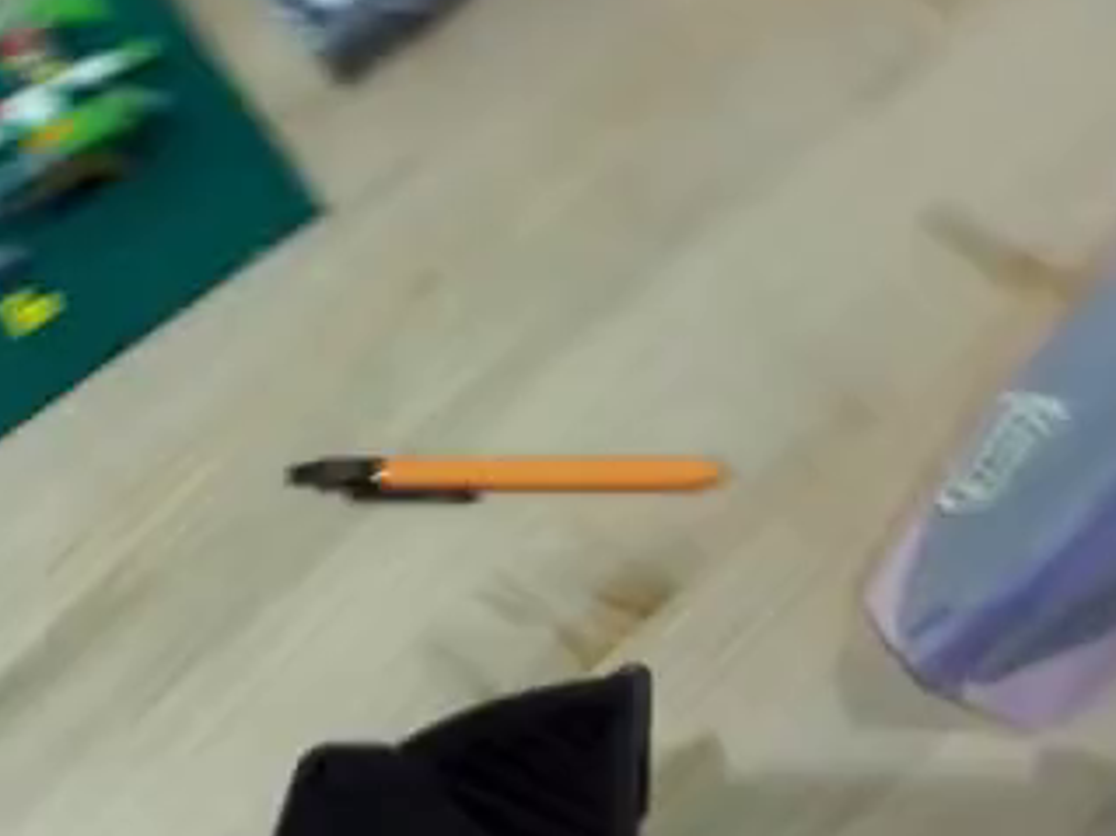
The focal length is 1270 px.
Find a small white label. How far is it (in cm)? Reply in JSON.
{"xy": [1030, 414], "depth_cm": 33.2}
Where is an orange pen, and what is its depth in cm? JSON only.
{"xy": [456, 480], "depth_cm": 41.8}
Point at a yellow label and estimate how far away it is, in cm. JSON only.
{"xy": [26, 309], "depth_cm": 44.8}
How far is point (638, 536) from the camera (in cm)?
41.2
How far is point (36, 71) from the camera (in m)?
0.457
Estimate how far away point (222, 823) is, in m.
0.410
